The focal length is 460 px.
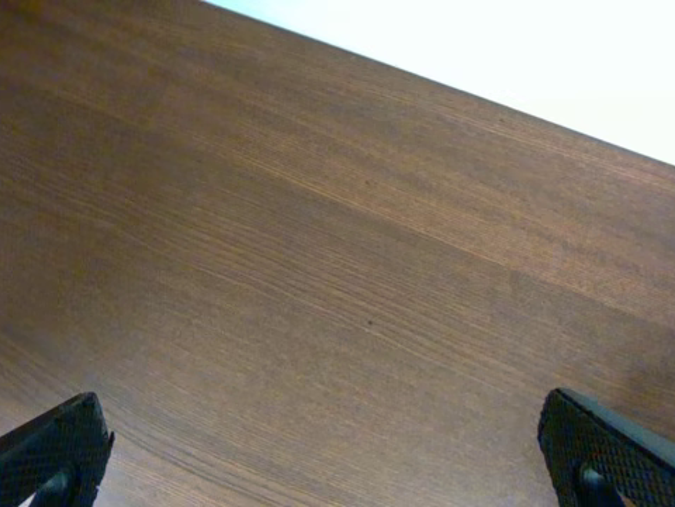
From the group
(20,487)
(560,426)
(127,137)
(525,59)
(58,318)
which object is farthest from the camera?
(127,137)

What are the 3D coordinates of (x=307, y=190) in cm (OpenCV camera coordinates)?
(-2.8, -5.9, 42.8)

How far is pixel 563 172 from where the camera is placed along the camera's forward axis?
43.0cm

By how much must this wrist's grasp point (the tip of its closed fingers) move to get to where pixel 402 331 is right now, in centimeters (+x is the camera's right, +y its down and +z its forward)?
(6.0, 3.5, 30.9)

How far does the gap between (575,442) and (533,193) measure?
380mm

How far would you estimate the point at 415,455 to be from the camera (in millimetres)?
385

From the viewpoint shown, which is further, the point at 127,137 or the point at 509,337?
the point at 127,137

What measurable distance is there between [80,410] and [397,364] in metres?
0.336

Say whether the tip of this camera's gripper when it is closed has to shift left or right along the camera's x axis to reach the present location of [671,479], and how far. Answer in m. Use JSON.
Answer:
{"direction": "right", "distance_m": 0.048}

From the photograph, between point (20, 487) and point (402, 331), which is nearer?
point (20, 487)

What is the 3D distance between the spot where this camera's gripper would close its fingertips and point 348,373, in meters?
0.311

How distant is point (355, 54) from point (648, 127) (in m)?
0.275

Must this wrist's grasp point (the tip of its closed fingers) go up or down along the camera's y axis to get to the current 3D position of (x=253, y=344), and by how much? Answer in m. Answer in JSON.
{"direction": "down", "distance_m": 0.046}

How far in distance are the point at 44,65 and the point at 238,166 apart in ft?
0.761

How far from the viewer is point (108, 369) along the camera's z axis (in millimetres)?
399

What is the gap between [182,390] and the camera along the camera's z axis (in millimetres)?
396

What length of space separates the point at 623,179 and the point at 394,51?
24.6 cm

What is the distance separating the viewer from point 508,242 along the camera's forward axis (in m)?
0.418

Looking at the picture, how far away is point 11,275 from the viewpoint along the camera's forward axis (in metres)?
0.415

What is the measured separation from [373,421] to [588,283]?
0.746 ft

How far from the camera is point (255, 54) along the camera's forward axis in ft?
1.491

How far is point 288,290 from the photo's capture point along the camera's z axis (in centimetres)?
41.1

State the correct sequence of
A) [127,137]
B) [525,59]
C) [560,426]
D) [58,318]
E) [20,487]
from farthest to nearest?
1. [127,137]
2. [58,318]
3. [525,59]
4. [560,426]
5. [20,487]

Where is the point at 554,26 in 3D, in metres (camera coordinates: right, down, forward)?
(0.160, -0.167, 0.336)

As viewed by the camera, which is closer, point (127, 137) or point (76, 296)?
point (76, 296)

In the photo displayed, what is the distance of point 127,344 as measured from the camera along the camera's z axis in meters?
0.403

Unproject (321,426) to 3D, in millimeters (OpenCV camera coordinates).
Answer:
(-14, 147, 390)
